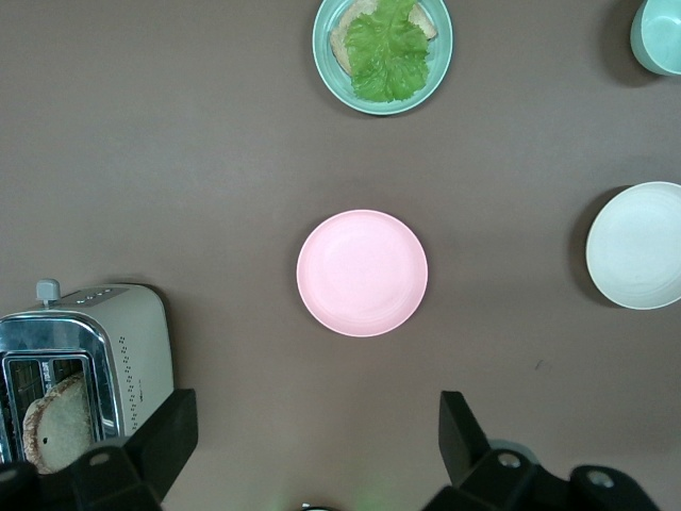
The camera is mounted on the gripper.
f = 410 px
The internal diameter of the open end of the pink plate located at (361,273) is 18.6 cm.
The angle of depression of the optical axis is 81°.
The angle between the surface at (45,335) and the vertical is 90°.
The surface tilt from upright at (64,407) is 21°.
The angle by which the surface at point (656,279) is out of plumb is 87°.
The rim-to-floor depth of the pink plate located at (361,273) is 1.7 cm.
